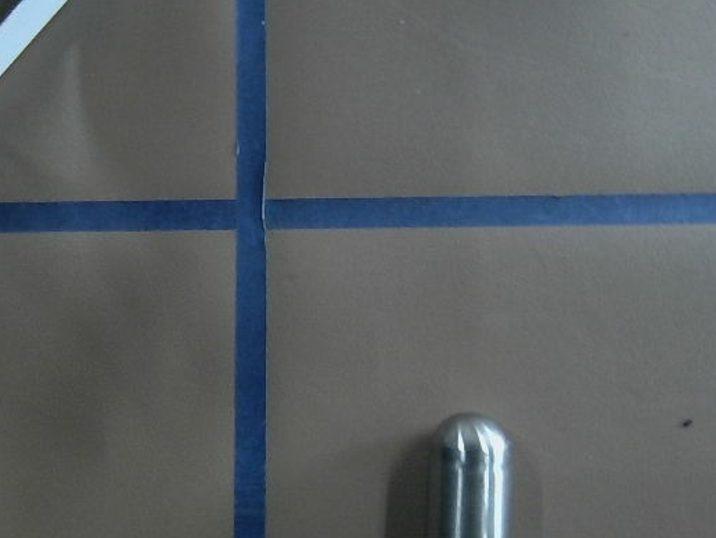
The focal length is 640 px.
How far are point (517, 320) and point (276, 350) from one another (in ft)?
0.250

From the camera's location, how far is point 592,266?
20.2cm

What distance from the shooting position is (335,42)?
20.9 cm

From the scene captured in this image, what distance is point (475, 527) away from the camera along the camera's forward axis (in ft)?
0.592

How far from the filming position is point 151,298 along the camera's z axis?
20.6 centimetres

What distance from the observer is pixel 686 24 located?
0.205 meters

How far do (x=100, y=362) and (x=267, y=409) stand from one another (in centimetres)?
5.5

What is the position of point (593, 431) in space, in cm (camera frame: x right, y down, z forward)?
(7.3, 5.0, 19.9)

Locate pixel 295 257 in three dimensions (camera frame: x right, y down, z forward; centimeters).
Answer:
(-2.0, -0.4, 20.5)

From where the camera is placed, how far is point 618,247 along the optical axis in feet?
0.663

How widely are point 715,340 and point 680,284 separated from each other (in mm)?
20

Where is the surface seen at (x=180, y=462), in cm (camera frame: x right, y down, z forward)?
(-5.5, 6.0, 20.3)

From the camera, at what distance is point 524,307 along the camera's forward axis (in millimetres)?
202

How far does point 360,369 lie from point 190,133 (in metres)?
0.093

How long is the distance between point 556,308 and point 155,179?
13.4 cm

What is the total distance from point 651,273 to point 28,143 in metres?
0.204

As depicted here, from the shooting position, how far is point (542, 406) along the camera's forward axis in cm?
20.0

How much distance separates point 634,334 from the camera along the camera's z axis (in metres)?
0.200
